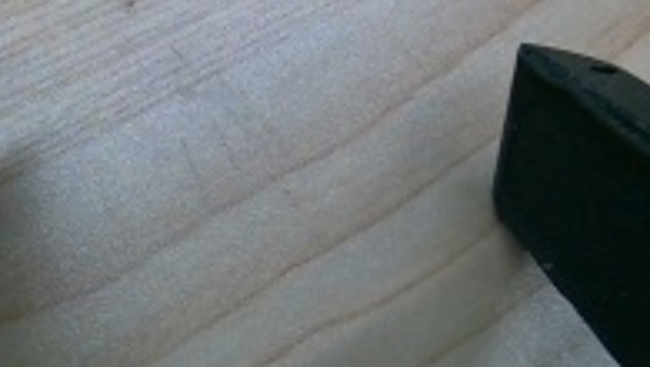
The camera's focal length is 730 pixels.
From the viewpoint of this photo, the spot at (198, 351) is 9.8 centimetres away.
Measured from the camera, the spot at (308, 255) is 10.5 centimetres away.
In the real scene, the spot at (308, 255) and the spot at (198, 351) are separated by 2.0 centimetres, point to point.
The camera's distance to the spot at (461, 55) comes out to 12.1 centimetres.
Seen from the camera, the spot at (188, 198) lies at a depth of 10.4 centimetres.
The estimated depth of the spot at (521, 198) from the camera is 9.4 centimetres.
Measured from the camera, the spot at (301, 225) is 10.6 centimetres away.
